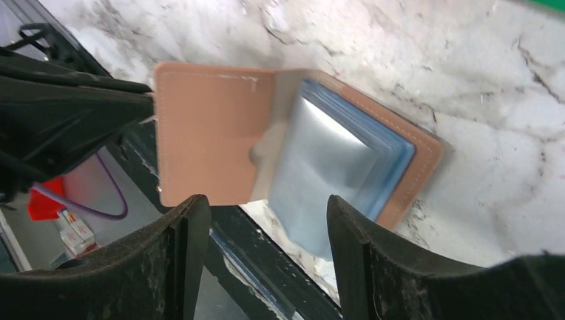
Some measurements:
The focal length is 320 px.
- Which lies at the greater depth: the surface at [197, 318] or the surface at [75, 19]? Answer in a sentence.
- Between the surface at [197, 318] and the surface at [75, 19], the one lying at greater depth is the surface at [197, 318].
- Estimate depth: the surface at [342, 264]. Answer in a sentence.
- In this image, the depth of the surface at [342, 264] is roughly 11.5 cm.
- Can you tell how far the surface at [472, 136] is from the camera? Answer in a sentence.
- The camera sees the surface at [472, 136] at a depth of 13.6 cm.
